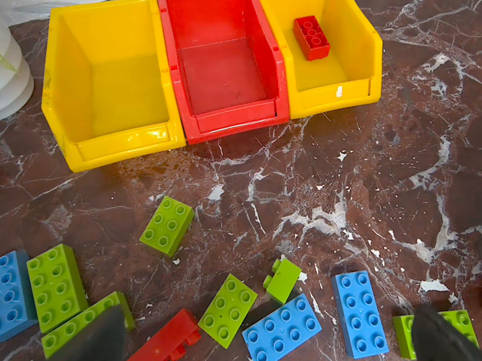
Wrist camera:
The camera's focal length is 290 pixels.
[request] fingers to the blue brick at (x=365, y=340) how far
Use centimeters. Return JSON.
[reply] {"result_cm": 20.4}
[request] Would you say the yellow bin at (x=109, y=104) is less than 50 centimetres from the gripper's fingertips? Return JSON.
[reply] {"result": true}
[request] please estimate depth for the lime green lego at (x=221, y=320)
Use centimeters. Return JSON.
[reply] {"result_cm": 25.5}
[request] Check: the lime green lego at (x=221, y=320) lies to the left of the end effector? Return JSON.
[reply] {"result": true}
